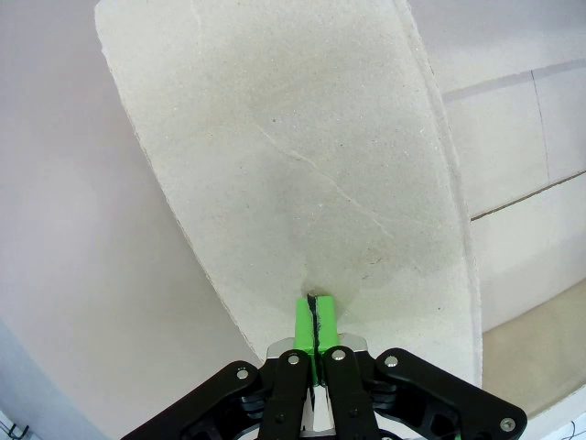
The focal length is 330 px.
The distance between the lens and pixel 305,217 is 5.0 inches.
The z-distance from the camera to pixel 329,252 is 5.2 inches.
The z-distance from the camera to pixel 215,19 is 3.8 inches.
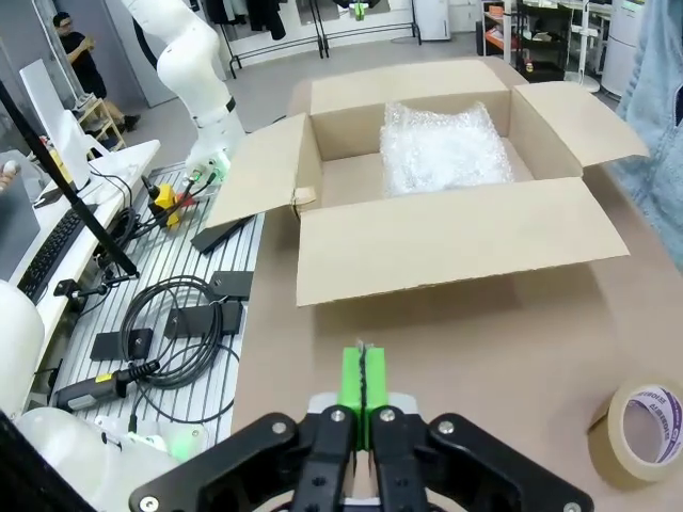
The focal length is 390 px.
The distance between the lens and pixel 314,340 is 17.0 inches.
The z-distance from the camera to pixel 549,450 is 11.7 inches.
The z-distance from the camera to pixel 136,104 is 169.3 inches.
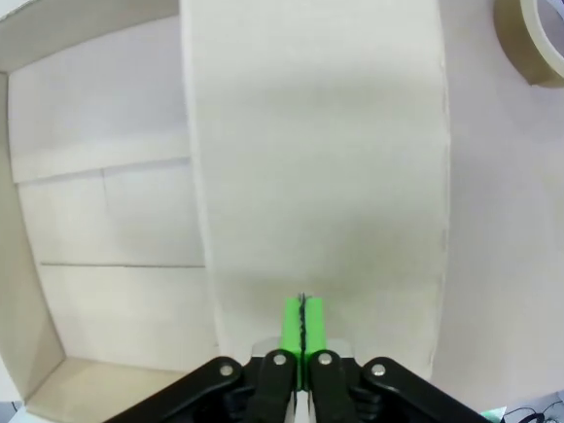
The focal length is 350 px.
The distance between the lens and pixel 453,114 is 10.0 inches.
The z-distance from the camera to pixel 476,421 is 2.6 inches.
The z-distance from the camera to pixel 537,390 is 12.2 inches.
